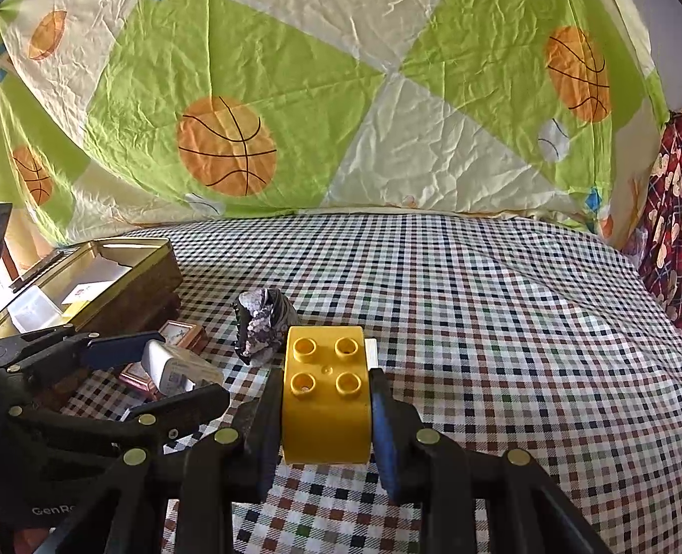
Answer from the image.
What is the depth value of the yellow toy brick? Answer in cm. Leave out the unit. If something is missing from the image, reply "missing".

9.9

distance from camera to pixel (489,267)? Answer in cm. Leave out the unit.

30.8

